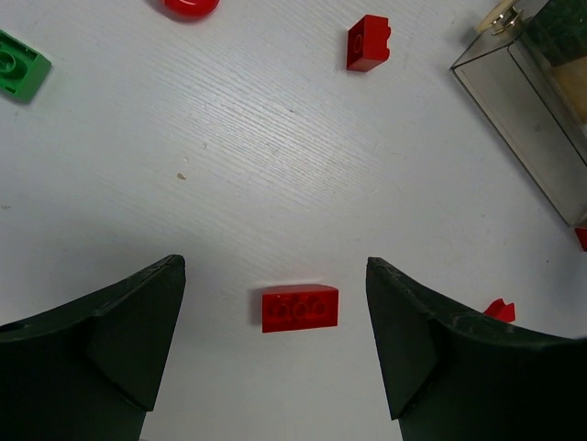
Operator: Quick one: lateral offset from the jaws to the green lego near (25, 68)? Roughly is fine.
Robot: 166 millimetres to the left, roughly.
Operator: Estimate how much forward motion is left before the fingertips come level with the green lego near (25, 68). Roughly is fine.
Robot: Something like 143 millimetres.
